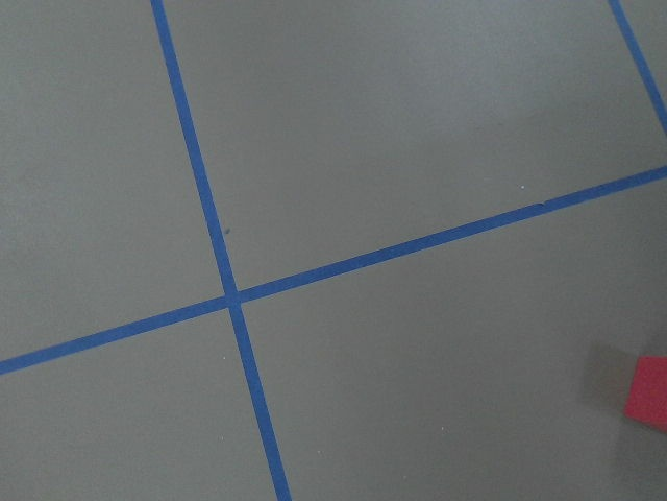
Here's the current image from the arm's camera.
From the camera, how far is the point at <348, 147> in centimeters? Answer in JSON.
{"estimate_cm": 41.6}
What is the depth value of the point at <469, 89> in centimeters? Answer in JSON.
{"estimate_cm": 42.8}
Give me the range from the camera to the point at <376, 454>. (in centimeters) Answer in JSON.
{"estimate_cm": 37.4}
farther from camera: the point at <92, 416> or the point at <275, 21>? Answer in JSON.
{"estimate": "point at <275, 21>"}
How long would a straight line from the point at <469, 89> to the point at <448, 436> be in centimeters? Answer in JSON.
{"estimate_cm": 29.4}
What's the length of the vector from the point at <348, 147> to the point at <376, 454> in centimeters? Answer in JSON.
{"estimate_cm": 25.0}
